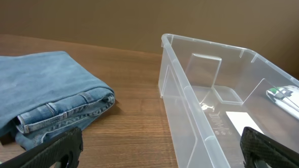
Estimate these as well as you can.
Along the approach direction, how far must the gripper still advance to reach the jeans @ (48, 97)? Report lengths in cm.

15.2 cm.

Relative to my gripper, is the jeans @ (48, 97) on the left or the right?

Left.

